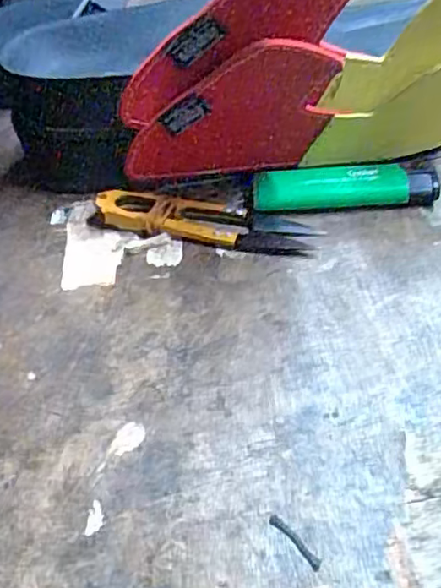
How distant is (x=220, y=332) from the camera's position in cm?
23.4

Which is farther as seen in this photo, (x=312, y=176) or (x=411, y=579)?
(x=312, y=176)

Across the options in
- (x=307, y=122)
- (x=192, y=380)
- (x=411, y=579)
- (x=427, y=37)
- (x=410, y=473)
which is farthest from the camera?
(x=307, y=122)

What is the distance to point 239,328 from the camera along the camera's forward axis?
9.23 inches

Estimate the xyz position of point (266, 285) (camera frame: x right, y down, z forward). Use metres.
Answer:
(0.019, -0.003, 0.249)

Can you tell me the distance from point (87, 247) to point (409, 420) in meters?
0.159

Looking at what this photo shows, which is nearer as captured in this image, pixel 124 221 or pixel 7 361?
pixel 7 361

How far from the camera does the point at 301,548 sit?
172mm

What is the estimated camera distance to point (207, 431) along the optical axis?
20.4 cm

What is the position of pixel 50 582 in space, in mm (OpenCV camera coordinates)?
(-49, 83, 172)

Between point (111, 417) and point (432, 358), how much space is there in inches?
4.55

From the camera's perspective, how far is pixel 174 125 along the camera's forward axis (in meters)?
0.268

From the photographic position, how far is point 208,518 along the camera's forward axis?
0.182m

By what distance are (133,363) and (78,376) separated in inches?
0.81

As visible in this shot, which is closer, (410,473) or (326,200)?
(410,473)

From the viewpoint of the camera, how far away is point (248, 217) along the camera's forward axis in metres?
0.273

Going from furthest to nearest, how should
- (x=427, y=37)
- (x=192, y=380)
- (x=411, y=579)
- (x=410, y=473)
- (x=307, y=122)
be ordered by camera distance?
(x=307, y=122) → (x=427, y=37) → (x=192, y=380) → (x=410, y=473) → (x=411, y=579)

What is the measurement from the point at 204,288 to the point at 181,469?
8.1cm

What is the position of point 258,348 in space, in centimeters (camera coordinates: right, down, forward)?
(1.4, 2.0, 22.6)

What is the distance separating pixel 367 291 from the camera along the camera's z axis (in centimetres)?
24.2

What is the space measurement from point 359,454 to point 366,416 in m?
0.015

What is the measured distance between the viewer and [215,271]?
25.8 cm

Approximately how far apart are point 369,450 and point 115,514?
83mm
